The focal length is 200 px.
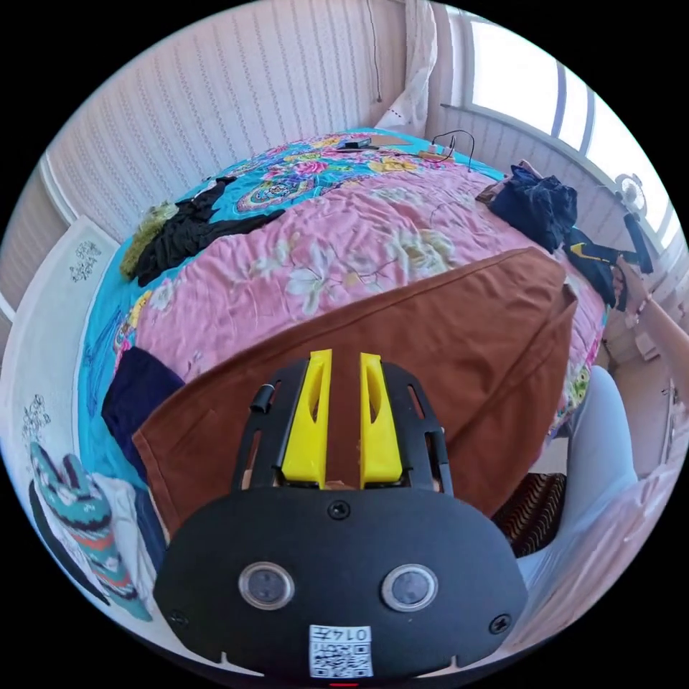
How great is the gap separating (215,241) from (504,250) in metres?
0.78

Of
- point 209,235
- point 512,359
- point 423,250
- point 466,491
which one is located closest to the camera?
point 466,491

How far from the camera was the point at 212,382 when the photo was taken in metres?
0.29

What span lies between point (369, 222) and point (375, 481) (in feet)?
1.72

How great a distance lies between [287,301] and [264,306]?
4.6 centimetres

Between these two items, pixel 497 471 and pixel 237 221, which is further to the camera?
pixel 237 221

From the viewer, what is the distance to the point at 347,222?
0.44 metres

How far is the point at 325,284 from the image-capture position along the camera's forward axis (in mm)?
374

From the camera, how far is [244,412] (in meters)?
0.27

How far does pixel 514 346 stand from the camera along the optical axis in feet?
0.92

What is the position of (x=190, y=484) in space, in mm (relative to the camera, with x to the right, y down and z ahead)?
(-261, 221, 230)

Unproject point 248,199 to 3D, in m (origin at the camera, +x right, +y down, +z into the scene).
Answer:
(-0.386, -0.593, 0.601)

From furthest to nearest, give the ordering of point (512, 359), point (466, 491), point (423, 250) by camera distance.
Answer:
point (423, 250), point (512, 359), point (466, 491)

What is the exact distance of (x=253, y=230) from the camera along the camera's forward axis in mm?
483

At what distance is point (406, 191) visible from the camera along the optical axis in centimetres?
49.2

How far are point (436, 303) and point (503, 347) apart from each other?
0.14 metres

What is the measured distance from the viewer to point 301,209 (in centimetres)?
48.8

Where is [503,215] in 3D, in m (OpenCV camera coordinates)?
(0.487, -0.423, 0.427)

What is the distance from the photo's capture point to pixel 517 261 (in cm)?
35.6

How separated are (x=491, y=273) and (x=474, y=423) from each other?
0.32m

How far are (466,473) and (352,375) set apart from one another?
0.701ft

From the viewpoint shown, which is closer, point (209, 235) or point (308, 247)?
point (308, 247)
